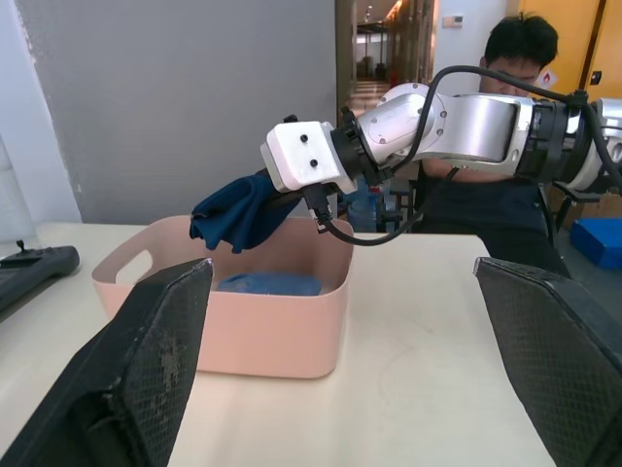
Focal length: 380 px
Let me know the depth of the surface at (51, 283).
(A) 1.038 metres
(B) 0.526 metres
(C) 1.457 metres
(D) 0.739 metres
(B)

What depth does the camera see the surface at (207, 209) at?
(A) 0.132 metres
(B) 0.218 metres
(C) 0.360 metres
(C)

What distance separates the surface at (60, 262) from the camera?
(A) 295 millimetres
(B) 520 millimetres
(B)

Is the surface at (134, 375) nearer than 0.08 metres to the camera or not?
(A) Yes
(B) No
(A)

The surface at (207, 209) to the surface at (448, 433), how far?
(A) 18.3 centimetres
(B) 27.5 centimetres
(B)

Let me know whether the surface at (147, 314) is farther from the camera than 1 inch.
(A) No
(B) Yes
(B)

